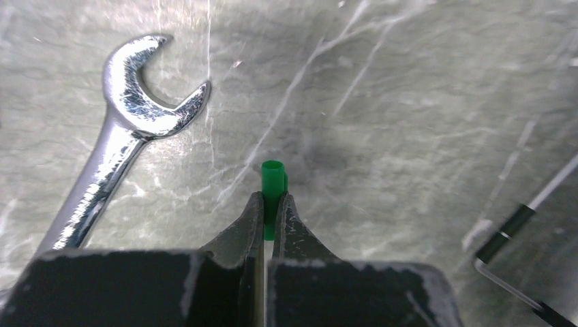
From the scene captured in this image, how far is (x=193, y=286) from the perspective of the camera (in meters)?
0.03

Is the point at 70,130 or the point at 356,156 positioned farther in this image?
the point at 356,156

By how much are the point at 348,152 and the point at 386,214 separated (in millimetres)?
59

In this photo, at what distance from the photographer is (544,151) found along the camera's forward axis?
0.21m

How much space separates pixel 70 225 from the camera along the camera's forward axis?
0.555ft

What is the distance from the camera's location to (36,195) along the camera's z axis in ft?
0.53

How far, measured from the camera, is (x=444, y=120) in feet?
0.62

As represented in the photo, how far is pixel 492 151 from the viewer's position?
20.4 cm

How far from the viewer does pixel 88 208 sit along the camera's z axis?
6.60 inches

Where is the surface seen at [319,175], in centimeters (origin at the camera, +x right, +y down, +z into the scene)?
(2.0, 0.6, 18.7)

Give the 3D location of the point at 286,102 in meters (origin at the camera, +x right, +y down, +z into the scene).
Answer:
(-0.001, -0.035, 0.166)

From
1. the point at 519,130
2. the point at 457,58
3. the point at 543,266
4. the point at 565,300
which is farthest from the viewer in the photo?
the point at 565,300

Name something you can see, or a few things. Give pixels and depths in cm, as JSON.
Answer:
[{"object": "green marker cap", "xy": [272, 178], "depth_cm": 13.5}, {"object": "wrench", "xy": [126, 143], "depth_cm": 15.6}]

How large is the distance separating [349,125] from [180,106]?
97 mm

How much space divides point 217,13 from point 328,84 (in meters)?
0.07

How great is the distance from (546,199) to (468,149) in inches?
3.74

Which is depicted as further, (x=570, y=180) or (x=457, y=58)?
(x=570, y=180)

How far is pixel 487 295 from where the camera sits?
26.3 centimetres
